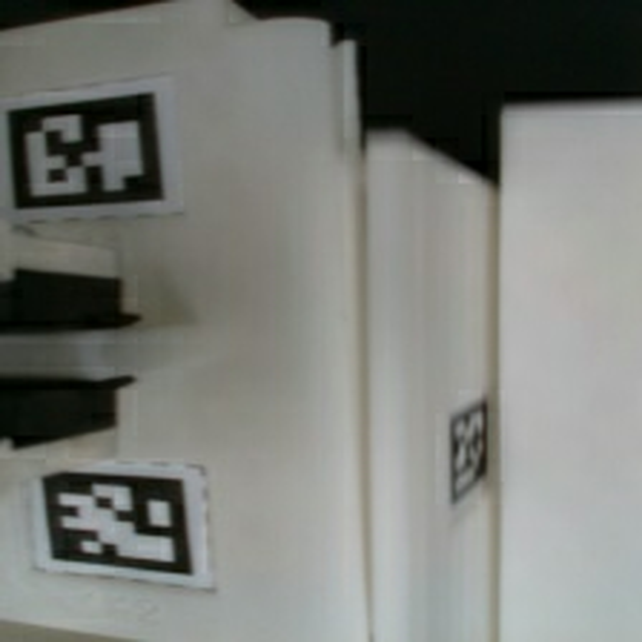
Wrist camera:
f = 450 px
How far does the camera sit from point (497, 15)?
approx. 5.0 inches
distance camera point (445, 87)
approx. 5.2 inches
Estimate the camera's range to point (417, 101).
approx. 5.3 inches
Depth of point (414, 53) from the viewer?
approx. 5.3 inches
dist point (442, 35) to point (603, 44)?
approx. 1.0 inches
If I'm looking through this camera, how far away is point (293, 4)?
approx. 5.5 inches
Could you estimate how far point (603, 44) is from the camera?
approx. 4.8 inches
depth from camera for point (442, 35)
approx. 5.2 inches
